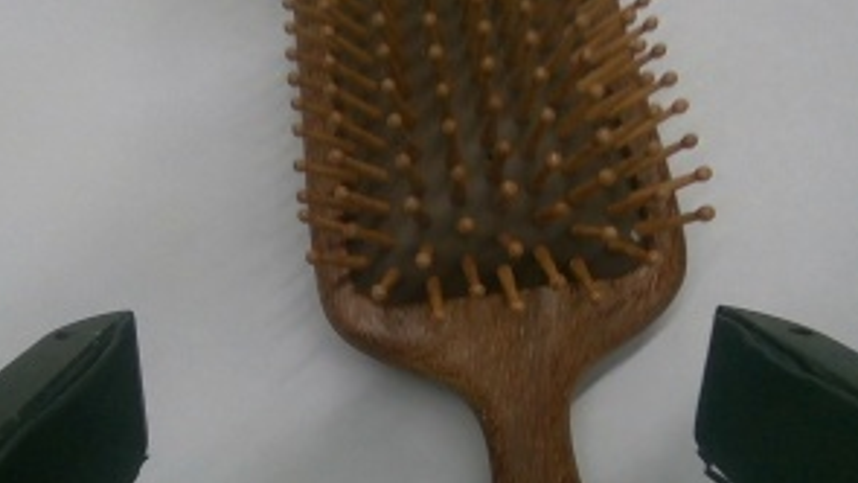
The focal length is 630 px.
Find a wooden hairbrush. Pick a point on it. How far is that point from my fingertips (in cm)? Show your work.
Where the fingertips would meet: pixel (409, 342), depth ≈ 11.4 cm
Wooden hairbrush: pixel (492, 219), depth ≈ 14.0 cm
Ahead = object depth - fingertip depth = 14.0 - 11.4 = 2.6 cm
Right of the fingertips ≈ 2.1 cm
Down from the fingertips ≈ -2.5 cm
Total distance = sqrt(ahead^2 + right^2 + down^2) = sqrt(2.6^2 + 2.1^2 + (-2.5)^2) = 4.2 cm
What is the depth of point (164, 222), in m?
0.169
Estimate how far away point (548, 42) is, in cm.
15.2
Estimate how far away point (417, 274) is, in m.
0.138
